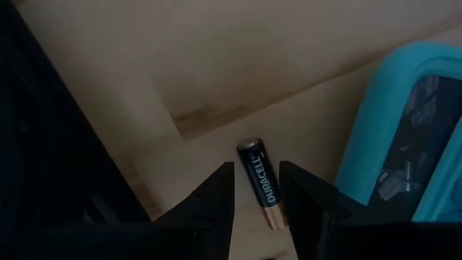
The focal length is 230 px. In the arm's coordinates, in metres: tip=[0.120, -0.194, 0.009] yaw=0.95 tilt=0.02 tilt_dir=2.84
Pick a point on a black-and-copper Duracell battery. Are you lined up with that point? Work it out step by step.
Black-and-copper Duracell battery: at (250, 147)
Spot straight below the gripper: (252, 160)
Offset right in the picture ≈ -0.001 m
Offset up in the picture ≈ 0.007 m
Picture right, in the arm's axes = (cos(yaw), sin(yaw)) = (cos(0.95), sin(0.95)) = (0.582, 0.813)
Picture up, in the arm's axes = (-sin(yaw), cos(yaw)) = (-0.813, 0.582)
Move = offset right × picture right + offset up × picture up = -0.001 × (0.582, 0.813) + 0.007 × (-0.813, 0.582) = (-0.006, 0.003) m
New position = tip + move = (0.120, -0.194) + (-0.006, 0.003) = (0.114, -0.191) m
Length of the move = √((-0.006)² + 0.003²) = 0.007 m
Lined up (within 0.02 m)? 0.007 < 0.02, so yes
